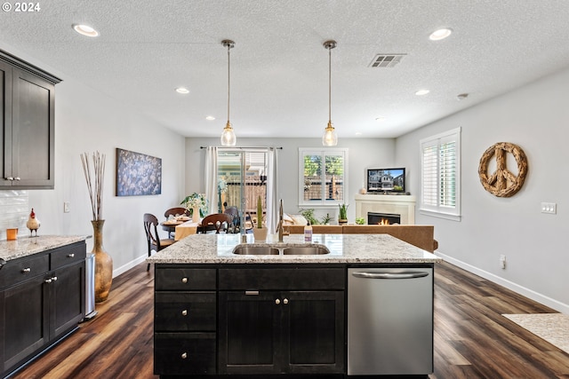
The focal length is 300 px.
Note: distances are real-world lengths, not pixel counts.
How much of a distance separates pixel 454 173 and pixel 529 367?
136 inches

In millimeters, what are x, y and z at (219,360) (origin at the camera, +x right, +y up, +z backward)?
(-427, -1121, -1948)

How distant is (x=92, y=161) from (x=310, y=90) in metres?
2.96

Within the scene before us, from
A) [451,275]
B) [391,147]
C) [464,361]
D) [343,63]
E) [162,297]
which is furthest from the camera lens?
[391,147]

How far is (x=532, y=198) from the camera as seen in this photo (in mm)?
3600

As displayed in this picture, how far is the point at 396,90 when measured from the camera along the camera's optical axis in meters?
3.90

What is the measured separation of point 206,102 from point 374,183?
4403 mm

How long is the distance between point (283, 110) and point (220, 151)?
9.52 ft

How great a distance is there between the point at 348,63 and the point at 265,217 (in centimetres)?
480

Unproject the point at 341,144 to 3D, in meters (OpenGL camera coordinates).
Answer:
(1.44, 1.14, -7.47)

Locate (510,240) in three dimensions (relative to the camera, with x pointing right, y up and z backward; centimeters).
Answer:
(297, -68, -392)

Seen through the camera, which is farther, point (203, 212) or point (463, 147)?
point (203, 212)

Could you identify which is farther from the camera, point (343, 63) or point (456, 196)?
point (456, 196)

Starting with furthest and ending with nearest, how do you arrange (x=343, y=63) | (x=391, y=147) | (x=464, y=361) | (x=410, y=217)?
(x=391, y=147) → (x=410, y=217) → (x=343, y=63) → (x=464, y=361)

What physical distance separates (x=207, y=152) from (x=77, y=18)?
4987 mm

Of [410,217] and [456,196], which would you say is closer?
[456,196]

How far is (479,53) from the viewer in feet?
9.25

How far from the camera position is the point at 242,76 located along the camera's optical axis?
3420 millimetres

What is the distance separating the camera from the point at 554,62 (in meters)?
3.02

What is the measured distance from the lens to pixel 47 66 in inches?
124

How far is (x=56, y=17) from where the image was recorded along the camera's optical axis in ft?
7.35

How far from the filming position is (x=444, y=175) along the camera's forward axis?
17.7 feet

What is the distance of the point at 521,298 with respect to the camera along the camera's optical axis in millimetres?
3584
